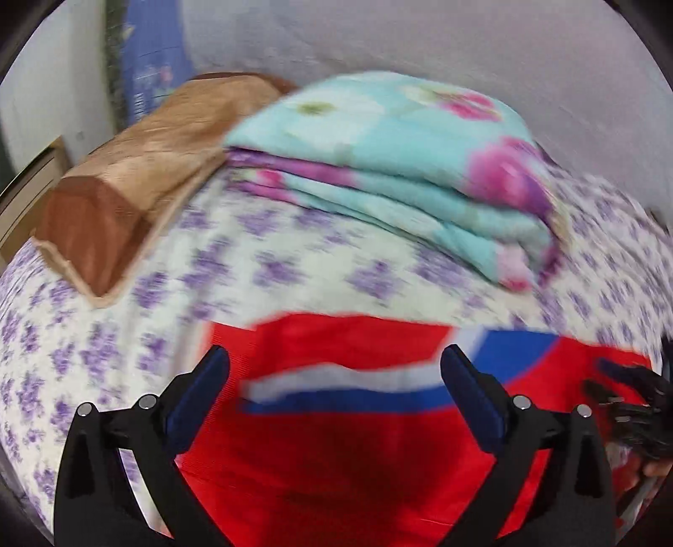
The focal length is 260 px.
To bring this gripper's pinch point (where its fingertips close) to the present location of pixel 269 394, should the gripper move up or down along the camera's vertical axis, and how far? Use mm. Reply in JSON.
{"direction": "down", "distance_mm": 49}

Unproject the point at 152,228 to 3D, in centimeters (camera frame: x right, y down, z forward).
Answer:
(-21.6, -5.7, 25.0)

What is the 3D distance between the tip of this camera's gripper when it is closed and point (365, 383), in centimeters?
6.7

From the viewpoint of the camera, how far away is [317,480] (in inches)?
5.12

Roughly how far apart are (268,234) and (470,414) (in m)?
0.243

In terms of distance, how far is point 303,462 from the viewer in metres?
0.137

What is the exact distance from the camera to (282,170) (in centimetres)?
28.7

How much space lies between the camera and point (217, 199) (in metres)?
0.290

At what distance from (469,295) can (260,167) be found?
0.282m

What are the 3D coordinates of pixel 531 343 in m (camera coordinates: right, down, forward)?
(0.198, 0.067, 0.198)

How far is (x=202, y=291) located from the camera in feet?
0.702

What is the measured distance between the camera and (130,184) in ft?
0.735

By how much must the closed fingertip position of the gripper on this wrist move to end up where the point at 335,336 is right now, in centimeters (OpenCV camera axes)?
(0.1, 1.2, 7.0)

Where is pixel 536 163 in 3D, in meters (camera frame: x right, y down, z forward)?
(0.251, -0.141, 0.224)

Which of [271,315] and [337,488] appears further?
[271,315]

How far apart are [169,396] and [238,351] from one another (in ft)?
0.399

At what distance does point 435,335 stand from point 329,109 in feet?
0.933

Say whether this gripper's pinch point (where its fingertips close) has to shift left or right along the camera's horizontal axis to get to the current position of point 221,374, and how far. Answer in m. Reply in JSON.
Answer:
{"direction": "left", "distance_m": 0.048}

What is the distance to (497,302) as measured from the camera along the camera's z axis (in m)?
0.232

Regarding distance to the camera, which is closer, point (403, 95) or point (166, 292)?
point (166, 292)

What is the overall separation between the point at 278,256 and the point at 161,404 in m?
0.195

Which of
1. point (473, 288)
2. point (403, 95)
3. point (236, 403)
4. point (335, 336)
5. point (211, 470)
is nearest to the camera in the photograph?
point (211, 470)

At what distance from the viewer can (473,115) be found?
0.287 metres

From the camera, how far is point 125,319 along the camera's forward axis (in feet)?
0.616

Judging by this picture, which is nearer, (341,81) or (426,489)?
(426,489)

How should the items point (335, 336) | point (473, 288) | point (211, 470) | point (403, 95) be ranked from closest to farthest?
point (211, 470)
point (335, 336)
point (473, 288)
point (403, 95)

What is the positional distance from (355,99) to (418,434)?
1.262ft
